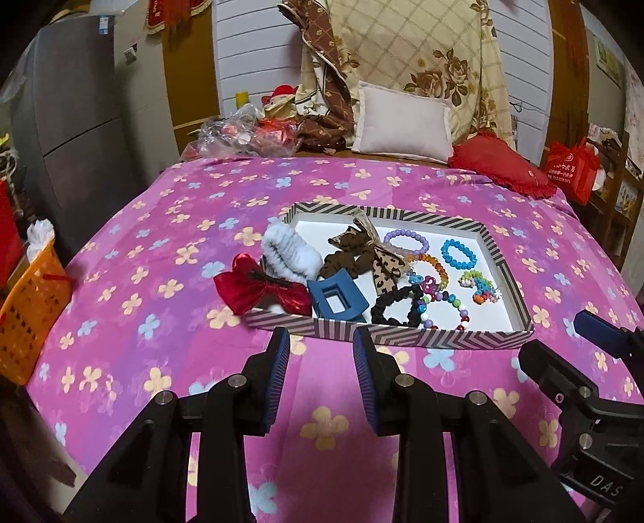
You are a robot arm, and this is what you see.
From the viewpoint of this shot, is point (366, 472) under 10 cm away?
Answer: No
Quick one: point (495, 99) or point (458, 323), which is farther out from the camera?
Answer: Point (495, 99)
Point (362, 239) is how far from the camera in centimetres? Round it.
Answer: 33 cm
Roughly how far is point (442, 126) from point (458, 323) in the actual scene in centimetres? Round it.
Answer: 92 cm
